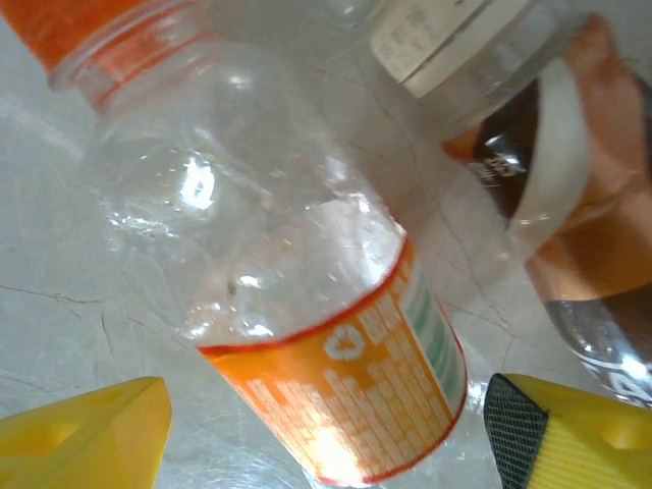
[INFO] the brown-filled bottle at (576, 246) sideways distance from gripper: 5.1 cm to the right
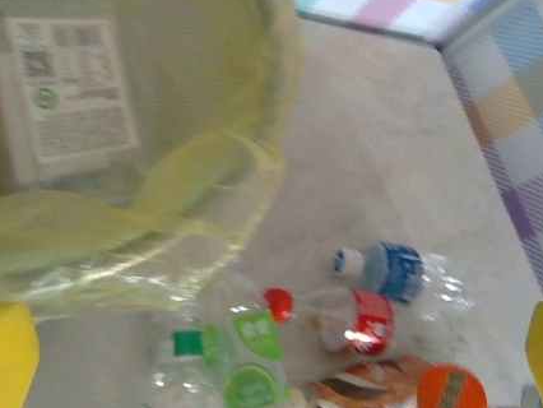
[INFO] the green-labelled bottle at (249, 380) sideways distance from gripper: 2.2 cm to the left
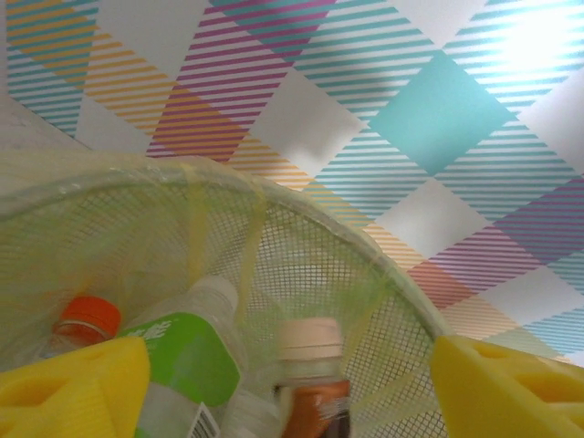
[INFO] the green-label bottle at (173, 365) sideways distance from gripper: 4.4 cm to the left
